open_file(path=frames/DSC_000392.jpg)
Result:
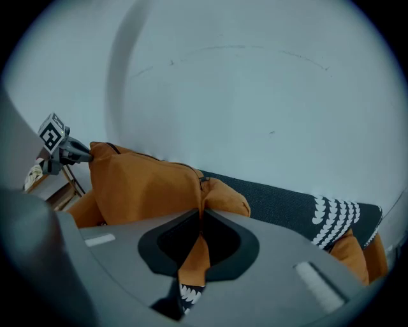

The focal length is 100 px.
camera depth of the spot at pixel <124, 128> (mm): 339
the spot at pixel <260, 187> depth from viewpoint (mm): 216
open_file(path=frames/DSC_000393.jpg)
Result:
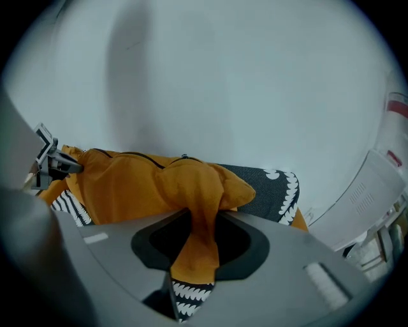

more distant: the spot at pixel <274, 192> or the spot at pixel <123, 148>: spot at pixel <123, 148>
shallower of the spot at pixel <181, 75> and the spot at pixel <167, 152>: spot at pixel <181, 75>
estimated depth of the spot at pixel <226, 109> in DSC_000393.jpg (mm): 199
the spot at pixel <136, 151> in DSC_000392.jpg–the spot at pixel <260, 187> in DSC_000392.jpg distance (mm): 476
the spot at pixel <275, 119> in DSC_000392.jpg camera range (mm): 153
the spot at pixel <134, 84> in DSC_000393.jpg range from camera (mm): 192
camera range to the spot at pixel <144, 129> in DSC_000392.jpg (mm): 297
